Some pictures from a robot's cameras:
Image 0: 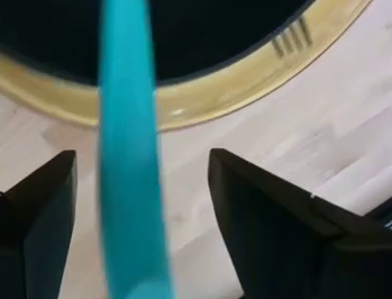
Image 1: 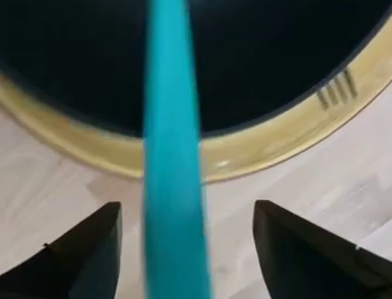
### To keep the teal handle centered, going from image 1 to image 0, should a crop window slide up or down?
up

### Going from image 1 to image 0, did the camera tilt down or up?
down

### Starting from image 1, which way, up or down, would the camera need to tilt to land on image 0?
down

